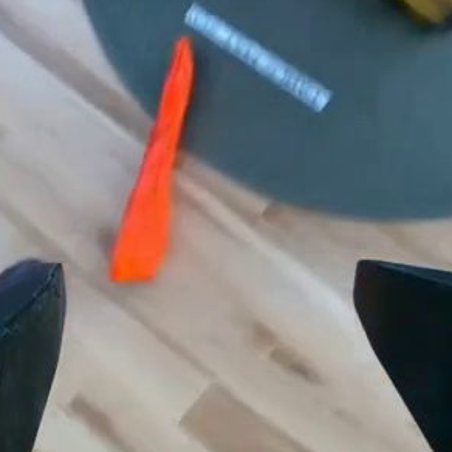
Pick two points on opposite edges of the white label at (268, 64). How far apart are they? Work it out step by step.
Real span ~ 9.9 cm
Opposite edges: (187, 11), (325, 102)
Span in the image = sqrt((325 - 187)**2 + (102 - 11)**2) = 165 px
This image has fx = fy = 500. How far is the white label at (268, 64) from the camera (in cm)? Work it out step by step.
Distance from the camera = focal length * real span / span in the image = 500 * 9.9 / 165 = 30.0 cm
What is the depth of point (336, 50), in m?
0.288
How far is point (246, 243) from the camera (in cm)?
30.9
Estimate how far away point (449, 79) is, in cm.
27.6
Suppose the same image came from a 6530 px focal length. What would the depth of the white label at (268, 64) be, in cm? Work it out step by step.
Distance from the camera = focal length * real span / span in the image = 6530 * 9.9 / 165 = 391.8 cm
